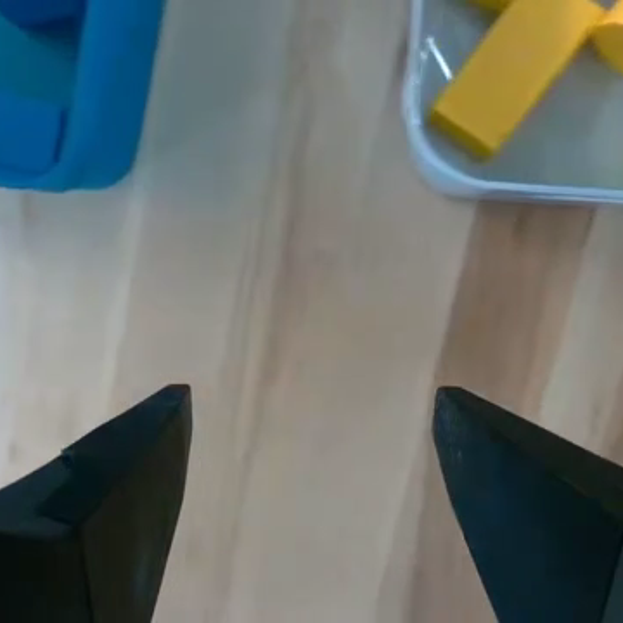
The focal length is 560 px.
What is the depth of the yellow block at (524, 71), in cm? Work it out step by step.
True size ≈ 2.9 cm
Opposite edges: (483, 39), (547, 89)
Apparent size = √((547 − 483)² + (89 − 39)²) = 81 px
Distance = focal length × true size / apparent size = 560 × 2.9 / 81 = 20.0 cm
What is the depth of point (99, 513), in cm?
6.2
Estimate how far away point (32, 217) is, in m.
0.25
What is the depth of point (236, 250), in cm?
23.6
